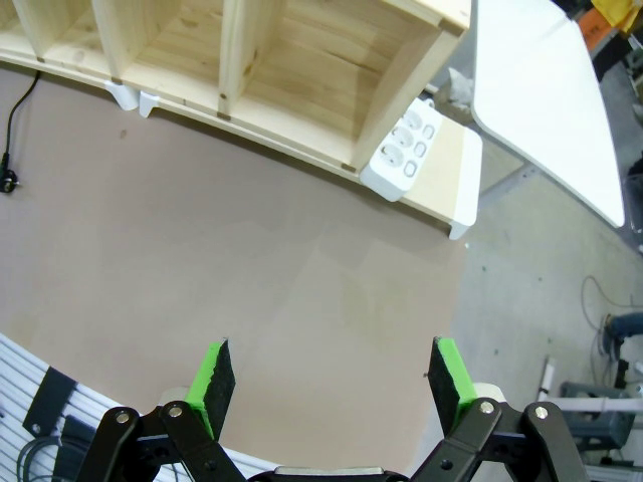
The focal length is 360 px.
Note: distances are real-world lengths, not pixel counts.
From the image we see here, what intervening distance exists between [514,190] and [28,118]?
85.82 inches

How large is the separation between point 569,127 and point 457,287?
69.2 cm

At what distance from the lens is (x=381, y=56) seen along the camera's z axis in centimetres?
50.8

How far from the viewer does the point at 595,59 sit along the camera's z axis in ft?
6.33

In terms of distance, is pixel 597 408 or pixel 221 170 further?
pixel 597 408

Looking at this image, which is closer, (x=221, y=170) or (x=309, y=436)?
(x=309, y=436)

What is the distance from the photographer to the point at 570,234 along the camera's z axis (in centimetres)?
195.7

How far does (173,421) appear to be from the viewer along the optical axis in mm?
88

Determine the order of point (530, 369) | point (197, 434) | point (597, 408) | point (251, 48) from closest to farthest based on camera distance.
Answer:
1. point (197, 434)
2. point (251, 48)
3. point (597, 408)
4. point (530, 369)

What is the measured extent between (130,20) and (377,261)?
1.671 ft

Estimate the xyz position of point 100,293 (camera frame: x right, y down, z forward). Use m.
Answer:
(-0.297, 0.061, 0.424)

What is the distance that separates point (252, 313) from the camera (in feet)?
1.55

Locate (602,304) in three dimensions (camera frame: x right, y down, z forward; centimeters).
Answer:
(187.6, 37.8, 190.0)

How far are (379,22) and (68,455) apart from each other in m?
0.85

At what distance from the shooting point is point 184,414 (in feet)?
0.30

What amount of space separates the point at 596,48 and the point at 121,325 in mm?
3019

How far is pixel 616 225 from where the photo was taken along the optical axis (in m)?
0.79

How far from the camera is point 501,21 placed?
91.5 centimetres

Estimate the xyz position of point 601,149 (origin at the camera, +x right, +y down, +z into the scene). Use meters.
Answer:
(0.872, -0.310, 0.866)

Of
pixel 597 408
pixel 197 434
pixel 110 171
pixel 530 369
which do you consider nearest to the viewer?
pixel 197 434

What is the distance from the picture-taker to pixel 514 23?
0.94 metres

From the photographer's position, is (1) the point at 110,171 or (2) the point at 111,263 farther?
(1) the point at 110,171

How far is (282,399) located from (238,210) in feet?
0.88
